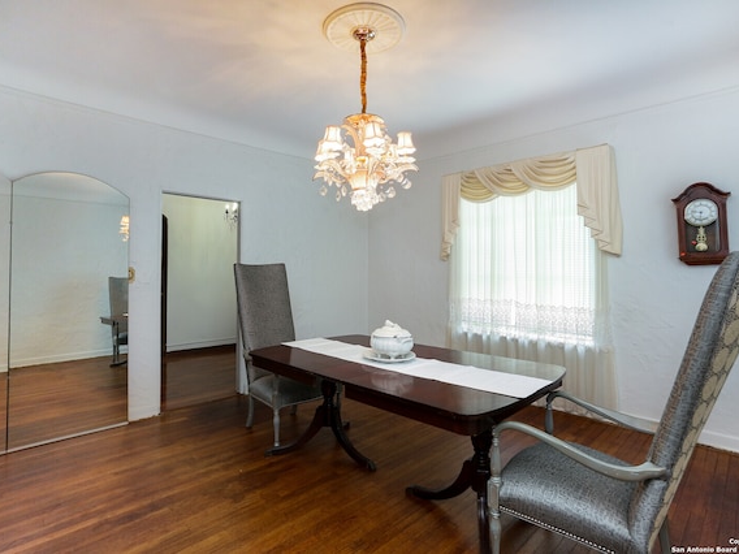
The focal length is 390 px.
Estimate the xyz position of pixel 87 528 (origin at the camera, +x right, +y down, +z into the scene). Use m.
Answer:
(-1.32, 1.18, 1.83)

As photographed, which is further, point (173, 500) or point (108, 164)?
point (108, 164)

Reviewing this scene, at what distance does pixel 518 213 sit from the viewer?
3569 mm

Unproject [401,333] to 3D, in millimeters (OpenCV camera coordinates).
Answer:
(188, 335, 2315)

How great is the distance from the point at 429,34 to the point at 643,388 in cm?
293

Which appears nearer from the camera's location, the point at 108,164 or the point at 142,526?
the point at 142,526

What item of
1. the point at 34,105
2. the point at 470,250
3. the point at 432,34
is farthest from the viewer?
the point at 470,250

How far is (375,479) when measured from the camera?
227 cm

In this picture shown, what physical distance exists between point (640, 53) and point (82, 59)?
356 cm

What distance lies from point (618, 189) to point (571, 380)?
5.24ft

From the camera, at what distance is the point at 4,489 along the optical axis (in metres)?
2.16

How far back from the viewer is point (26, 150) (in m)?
2.75

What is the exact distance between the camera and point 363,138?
6.86 feet

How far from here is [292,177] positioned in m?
4.25

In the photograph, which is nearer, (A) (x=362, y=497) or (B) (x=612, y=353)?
(A) (x=362, y=497)

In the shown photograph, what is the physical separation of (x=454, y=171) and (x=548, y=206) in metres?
1.07

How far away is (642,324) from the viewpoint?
2.99 metres

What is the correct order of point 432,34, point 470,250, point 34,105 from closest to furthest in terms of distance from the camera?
point 432,34 < point 34,105 < point 470,250

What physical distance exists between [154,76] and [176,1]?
93 centimetres

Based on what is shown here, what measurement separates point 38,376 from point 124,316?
67 cm

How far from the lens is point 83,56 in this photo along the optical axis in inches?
97.3

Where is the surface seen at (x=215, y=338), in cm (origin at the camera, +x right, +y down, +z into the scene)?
(-246, 99, 624)

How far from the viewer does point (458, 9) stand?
6.68 ft
